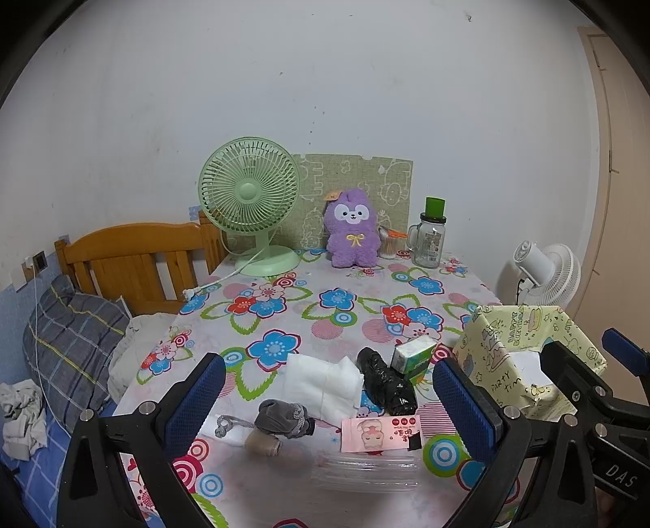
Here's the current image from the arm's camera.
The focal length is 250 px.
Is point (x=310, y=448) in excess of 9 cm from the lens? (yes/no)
yes
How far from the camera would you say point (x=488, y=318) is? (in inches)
11.6 in
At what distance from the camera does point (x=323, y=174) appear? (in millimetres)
664 mm
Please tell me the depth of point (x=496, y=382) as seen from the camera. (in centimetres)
21.6 cm
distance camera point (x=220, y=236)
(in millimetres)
681 mm
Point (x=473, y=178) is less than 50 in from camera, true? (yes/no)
yes
